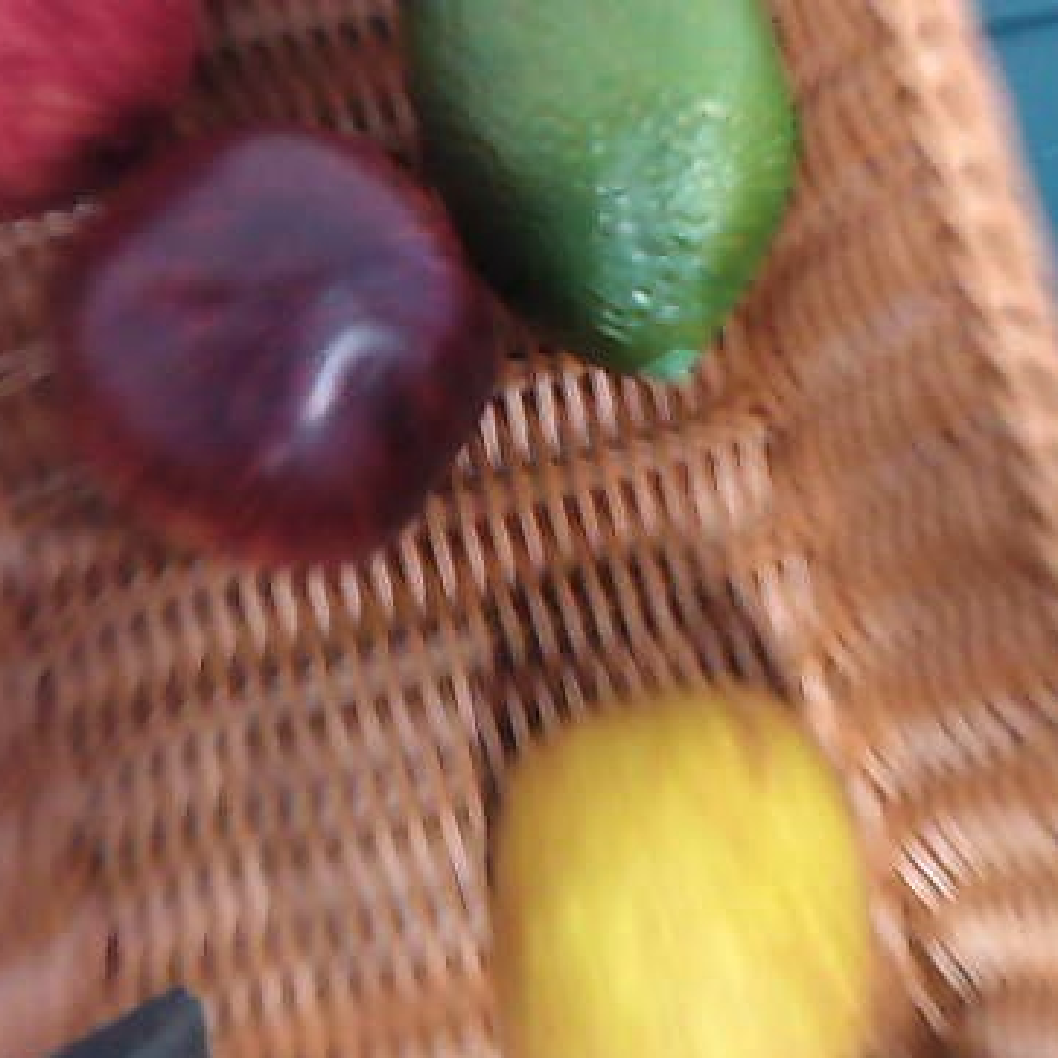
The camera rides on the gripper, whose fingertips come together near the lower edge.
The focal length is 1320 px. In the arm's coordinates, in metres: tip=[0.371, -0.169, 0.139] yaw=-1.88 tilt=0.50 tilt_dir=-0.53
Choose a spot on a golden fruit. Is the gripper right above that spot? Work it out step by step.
Golden fruit: pixel (686, 939)
Going straight down, the gripper lands at: (661, 973)
Offset right in the image ≈ 0.004 m
Offset up in the image ≈ 0.004 m
Image right, in the arm's axes = (cos(yaw), sin(yaw)) = (cos(-1.88), sin(-1.88)) = (-0.304, -0.953)
Image up, in the arm's axes = (-sin(yaw), cos(yaw)) = (0.953, -0.304)
Move = offset right × image right + offset up × image up = 0.004 × (-0.304, -0.953) + 0.004 × (0.953, -0.304) = (0.003, -0.005) m
Goal = tip + move = (0.371, -0.169) + (0.003, -0.005) = (0.374, -0.174) m
Length of the move = √(0.003² + (-0.005)²) = 0.006 m
Lined up (within 0.02 m)? 0.006 < 0.02, so yes
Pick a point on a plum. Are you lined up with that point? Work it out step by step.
Plum: pixel (272, 333)
Going straight down, the gripper lands at: (661, 973)
Offset right in the image ≈ -0.050 m
Offset up in the image ≈ 0.081 m
Image right, in the arm's axes = (cos(yaw), sin(yaw)) = (cos(-1.88), sin(-1.88)) = (-0.304, -0.953)
Image up, in the arm's axes = (-sin(yaw), cos(yaw)) = (0.953, -0.304)
Move = offset right × image right + offset up × image up = -0.050 × (-0.304, -0.953) + 0.081 × (0.953, -0.304) = (0.092, 0.023) m
Goal = tip + move = (0.371, -0.169) + (0.092, 0.023) = (0.463, -0.146) m
Length of the move = √(0.092² + 0.023²) = 0.095 m
Lined up (within 0.02 m)? 0.095 ≥ 0.02, so no
